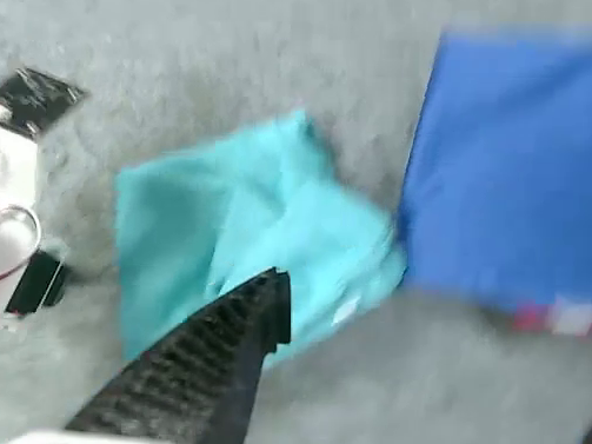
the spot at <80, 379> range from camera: 336 millimetres
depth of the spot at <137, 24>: 354 millimetres
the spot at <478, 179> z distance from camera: 274 millimetres
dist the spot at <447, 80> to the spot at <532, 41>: 47 millimetres
